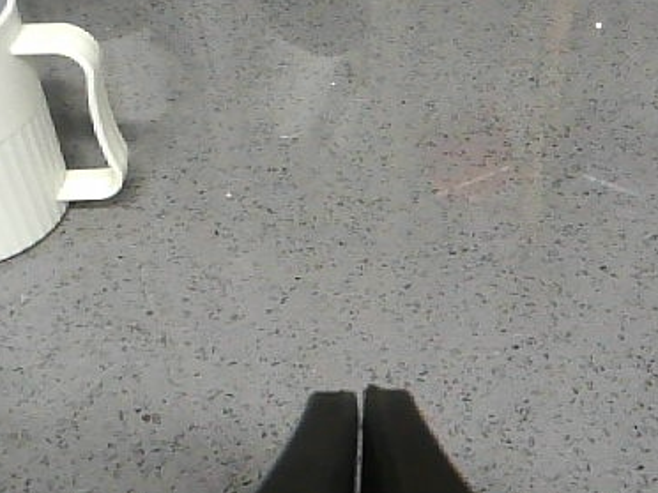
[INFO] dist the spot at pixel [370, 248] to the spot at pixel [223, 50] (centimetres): 17.4
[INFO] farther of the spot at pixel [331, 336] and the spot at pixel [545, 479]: spot at pixel [331, 336]
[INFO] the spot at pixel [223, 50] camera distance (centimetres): 47.8
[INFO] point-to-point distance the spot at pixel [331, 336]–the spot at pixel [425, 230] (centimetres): 6.9
